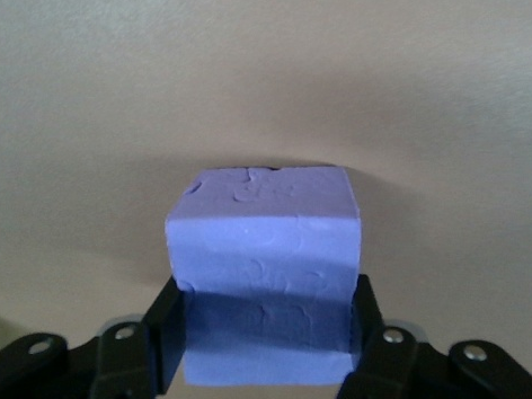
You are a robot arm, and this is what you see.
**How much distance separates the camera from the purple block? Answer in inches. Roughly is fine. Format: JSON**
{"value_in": 5}

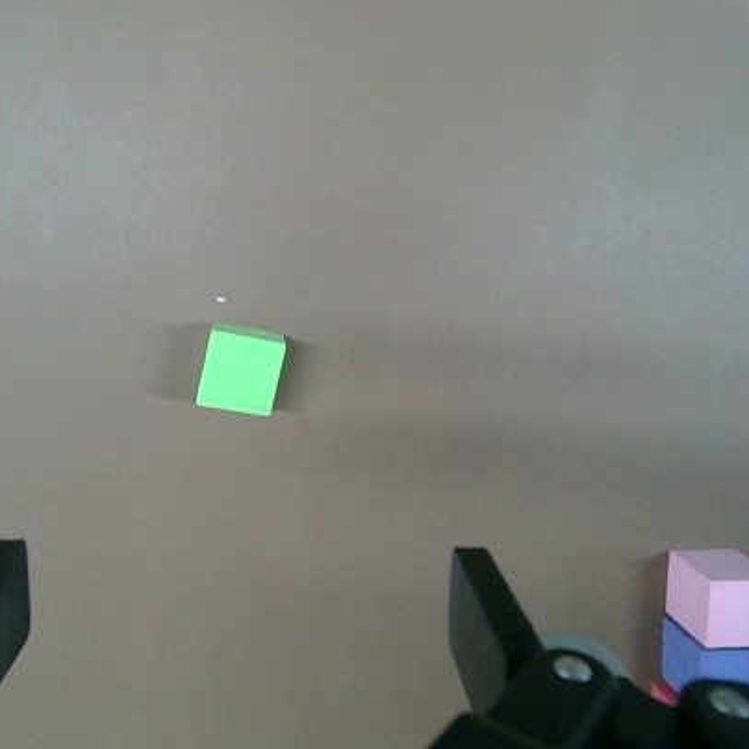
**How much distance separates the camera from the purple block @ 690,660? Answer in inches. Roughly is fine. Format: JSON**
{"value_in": 25}

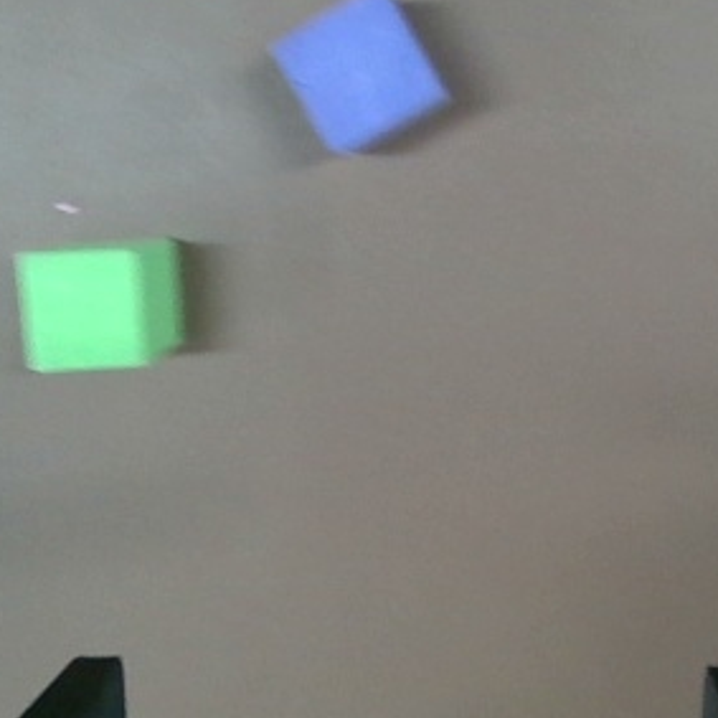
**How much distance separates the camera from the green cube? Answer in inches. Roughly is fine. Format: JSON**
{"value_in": 19}

